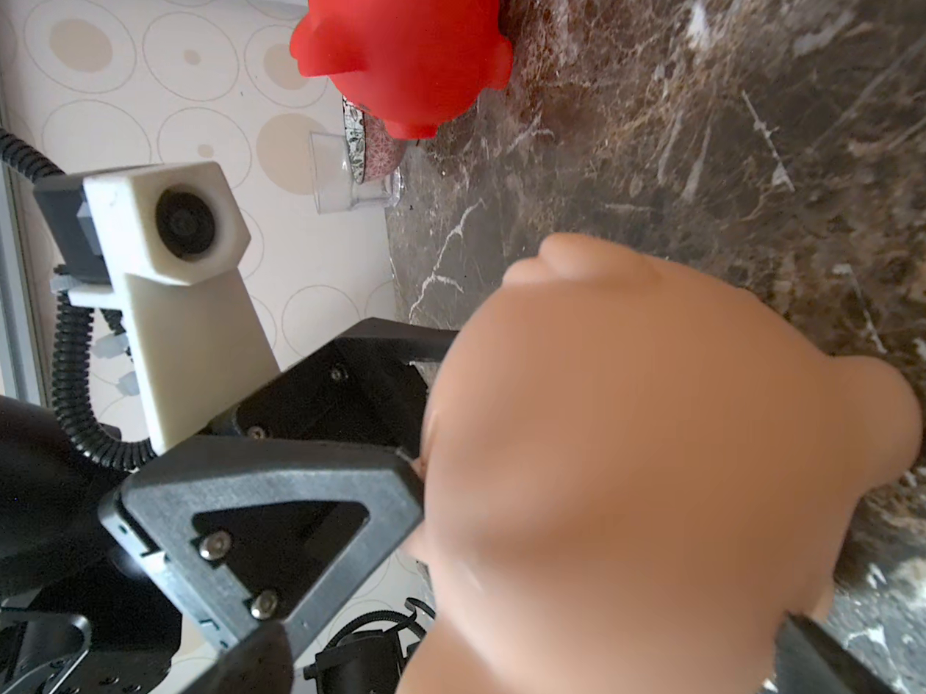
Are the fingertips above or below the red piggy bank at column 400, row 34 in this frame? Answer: The fingertips appear below the red piggy bank at column 400, row 34 in the frame.
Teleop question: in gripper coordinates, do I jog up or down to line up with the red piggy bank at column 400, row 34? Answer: In the end effector's frame, pointing straight at the red piggy bank at column 400, row 34 requires the gripper to move up.
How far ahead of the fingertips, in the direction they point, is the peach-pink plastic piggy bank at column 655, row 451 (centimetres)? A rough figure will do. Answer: Approximately 1 cm.
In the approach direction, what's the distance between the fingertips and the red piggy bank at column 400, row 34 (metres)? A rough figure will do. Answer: Still 0.22 m.
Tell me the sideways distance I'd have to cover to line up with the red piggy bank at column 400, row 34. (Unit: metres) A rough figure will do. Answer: Something like 0.07 m to the left.
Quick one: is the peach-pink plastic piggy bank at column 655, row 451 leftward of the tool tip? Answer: No.
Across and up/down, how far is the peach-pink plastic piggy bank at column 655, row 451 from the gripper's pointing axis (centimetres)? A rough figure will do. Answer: It's 2 cm to the right and 4 cm up in the gripper's frame.
